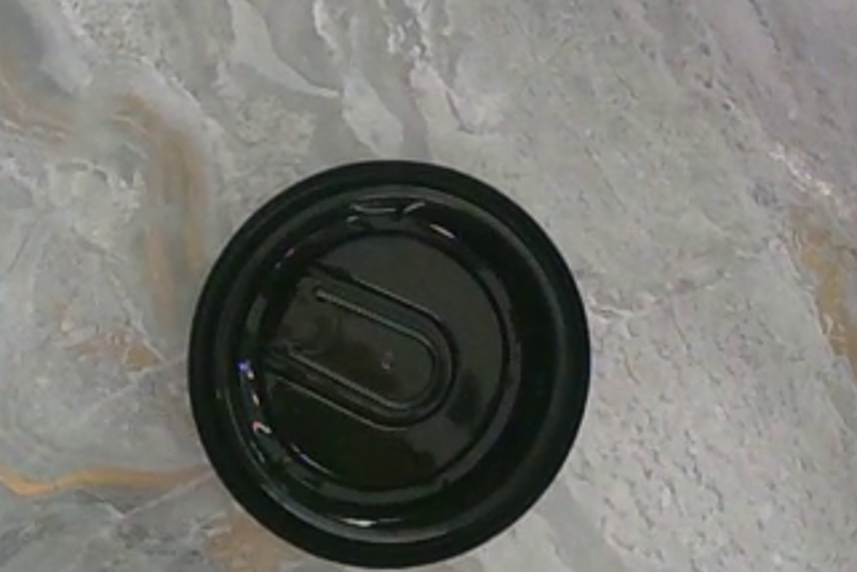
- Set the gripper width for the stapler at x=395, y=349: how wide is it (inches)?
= Not found
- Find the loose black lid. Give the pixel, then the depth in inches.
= x=388, y=364, 9.8 in
